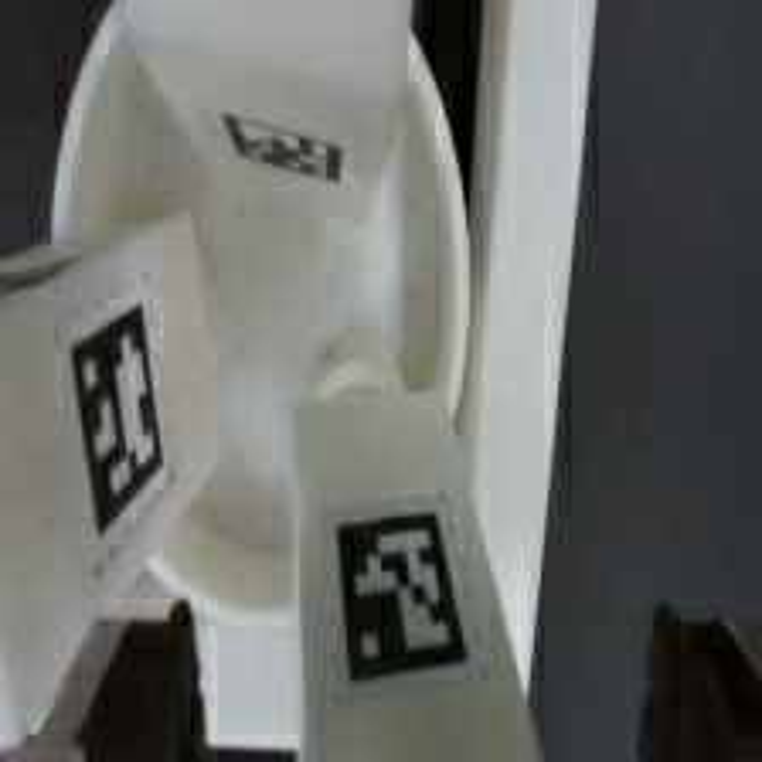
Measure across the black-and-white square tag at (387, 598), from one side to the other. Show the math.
Real size ≈ 2.4 cm
Edges: (334, 608), (465, 586)
Size in pixels = √((465 − 334)² + (608 − 586)²) = 133 px
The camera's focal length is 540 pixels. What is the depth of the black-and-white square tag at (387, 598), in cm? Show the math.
Depth = focal length × real size ÷ size in pixels = 540 × 2.4 ÷ 133 = 9.7 cm
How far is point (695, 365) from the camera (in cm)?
17.6
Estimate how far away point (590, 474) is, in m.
0.179
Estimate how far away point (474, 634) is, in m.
0.093
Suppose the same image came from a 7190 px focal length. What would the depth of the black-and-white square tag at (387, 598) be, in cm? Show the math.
Depth = focal length × real size ÷ size in pixels = 7190 × 2.4 ÷ 133 = 129.7 cm
